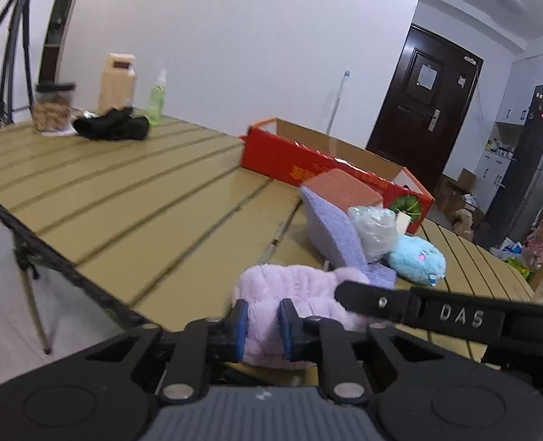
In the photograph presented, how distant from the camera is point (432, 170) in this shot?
342.5 cm

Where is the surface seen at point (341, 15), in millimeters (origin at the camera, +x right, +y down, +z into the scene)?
(401, -1166, 1320)

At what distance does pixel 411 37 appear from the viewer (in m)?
2.90

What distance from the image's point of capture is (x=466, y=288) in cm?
35.3

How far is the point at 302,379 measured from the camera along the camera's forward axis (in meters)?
0.16

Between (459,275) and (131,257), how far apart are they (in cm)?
44.3

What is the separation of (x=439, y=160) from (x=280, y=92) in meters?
2.78

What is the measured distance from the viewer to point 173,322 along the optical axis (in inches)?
6.85

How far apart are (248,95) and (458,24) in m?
3.30

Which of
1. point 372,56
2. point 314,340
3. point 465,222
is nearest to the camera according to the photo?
point 314,340

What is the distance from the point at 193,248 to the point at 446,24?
4.25 meters

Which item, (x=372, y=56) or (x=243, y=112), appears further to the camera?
(x=243, y=112)

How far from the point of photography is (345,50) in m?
1.40

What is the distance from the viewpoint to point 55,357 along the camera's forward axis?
50.1 centimetres

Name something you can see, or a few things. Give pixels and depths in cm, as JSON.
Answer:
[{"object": "green spray bottle", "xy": [156, 102], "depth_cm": 57.5}, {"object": "tan carton", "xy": [117, 84], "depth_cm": 54.0}, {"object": "slatted tan desk", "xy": [111, 192], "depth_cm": 29.1}, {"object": "dark lid", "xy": [56, 87], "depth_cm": 37.9}]

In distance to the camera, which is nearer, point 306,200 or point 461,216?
point 306,200

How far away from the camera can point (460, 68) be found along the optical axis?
2805mm

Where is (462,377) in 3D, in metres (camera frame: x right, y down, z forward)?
(0.050, 0.039, 0.055)
